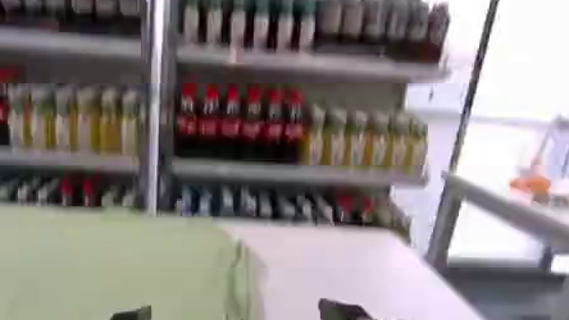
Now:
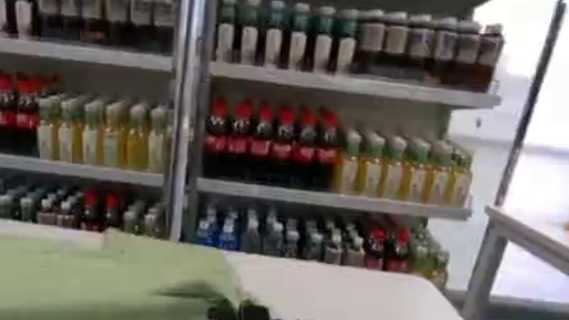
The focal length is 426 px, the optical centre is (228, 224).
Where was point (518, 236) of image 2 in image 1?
[471, 195]
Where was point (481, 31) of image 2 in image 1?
[429, 10]
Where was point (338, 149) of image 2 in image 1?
[305, 125]
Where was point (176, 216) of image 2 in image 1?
[151, 198]
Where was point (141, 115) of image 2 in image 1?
[113, 102]
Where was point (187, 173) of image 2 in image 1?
[160, 156]
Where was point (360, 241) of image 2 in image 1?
[329, 211]
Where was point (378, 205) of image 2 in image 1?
[344, 177]
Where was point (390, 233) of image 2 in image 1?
[356, 203]
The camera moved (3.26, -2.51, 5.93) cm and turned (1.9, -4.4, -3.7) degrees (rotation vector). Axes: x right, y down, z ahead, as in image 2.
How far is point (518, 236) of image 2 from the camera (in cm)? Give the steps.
Match in image 1: (471, 195)
Lens distortion: small
With the camera's turn undone = (471, 195) rotated by (-1.9, 4.4, 3.7) degrees = (517, 226)
Parallax in y = 226 - 236 = -10 px
Pixels from centre = 226 - 224 = 2 px
Depth = (focal length * move down - pixels from centre * move ahead) / parallax = (426 * (-2.51) - 2 * 5.93) / (-10) = (-1069.26 - 11.86) / (-10) = -1081.12 / (-10) = 108.1 cm
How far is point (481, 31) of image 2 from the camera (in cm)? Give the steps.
Match in image 1: (429, 10)
Lens distortion: small
With the camera's turn undone = (429, 10) rotated by (-1.9, 4.4, 3.7) degrees = (481, 34)
Parallax in y = 34 - 31 = 3 px, too small to triangulate
Depth ≈ 124.1 cm
